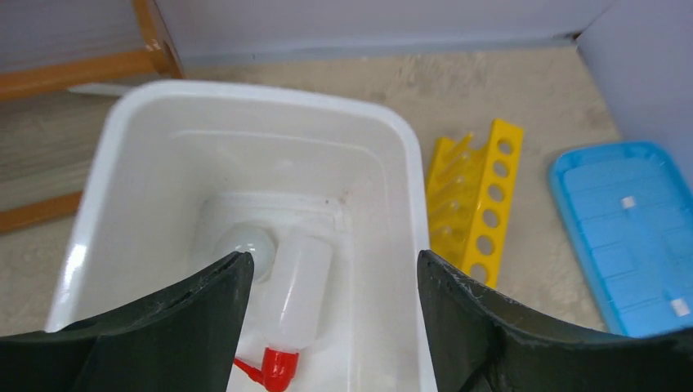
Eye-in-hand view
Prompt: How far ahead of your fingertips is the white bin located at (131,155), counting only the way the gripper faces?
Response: 0.117 m

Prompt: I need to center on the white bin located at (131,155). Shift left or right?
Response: left

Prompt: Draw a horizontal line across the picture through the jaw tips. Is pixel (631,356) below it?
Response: yes

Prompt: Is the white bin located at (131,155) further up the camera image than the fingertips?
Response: yes

